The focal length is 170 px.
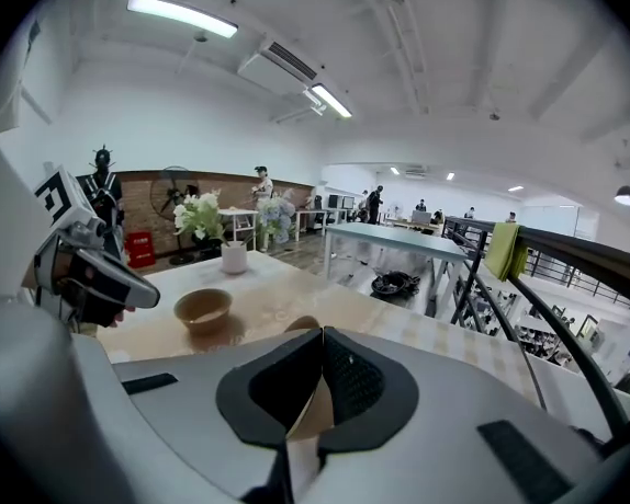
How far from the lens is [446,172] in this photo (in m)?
3.755

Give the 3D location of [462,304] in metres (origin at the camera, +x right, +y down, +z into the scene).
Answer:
(1.182, 0.427, 1.025)

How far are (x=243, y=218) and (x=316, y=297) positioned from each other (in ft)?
7.833

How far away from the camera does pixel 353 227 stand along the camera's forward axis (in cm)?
161.4

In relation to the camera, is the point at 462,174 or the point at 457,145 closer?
the point at 457,145

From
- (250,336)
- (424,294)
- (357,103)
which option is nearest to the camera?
(250,336)

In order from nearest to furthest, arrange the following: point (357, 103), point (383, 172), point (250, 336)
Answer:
point (250, 336)
point (357, 103)
point (383, 172)

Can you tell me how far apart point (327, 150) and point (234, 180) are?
2693 mm

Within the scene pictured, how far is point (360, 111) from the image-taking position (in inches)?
119.81

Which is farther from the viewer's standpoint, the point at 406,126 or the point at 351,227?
the point at 406,126

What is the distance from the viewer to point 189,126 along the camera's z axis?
1919mm

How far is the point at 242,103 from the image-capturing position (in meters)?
2.385

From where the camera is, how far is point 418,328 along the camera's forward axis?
1.033ft

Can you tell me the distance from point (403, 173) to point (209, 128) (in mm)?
5206

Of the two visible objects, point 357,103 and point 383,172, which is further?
point 383,172

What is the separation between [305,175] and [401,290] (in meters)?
3.622

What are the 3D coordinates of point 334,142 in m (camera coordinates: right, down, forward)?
(0.496, -2.947, 3.961)

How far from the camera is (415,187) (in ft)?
14.615

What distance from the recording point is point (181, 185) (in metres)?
2.149

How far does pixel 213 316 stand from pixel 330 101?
3.431m

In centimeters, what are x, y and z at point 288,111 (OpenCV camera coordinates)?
(-62.5, -311.4, 298.7)

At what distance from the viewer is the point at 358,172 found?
511.5 centimetres

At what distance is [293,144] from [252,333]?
4280 mm
